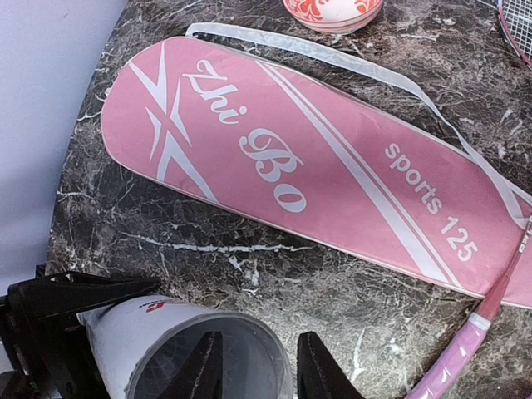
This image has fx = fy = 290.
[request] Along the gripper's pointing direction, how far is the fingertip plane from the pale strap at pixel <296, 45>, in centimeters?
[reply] It's 29 centimeters.
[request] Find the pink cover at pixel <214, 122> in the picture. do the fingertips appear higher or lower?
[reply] In the picture, the fingertips appear lower than the pink cover at pixel <214, 122>.
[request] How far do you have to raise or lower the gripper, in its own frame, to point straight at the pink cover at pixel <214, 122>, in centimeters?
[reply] Shift 3 centimeters up.
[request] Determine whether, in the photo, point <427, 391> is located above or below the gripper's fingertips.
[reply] In the photo, point <427, 391> is below the gripper's fingertips.
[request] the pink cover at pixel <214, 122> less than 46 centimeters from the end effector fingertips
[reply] yes
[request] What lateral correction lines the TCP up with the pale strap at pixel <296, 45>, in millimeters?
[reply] 44 millimeters to the right, roughly.
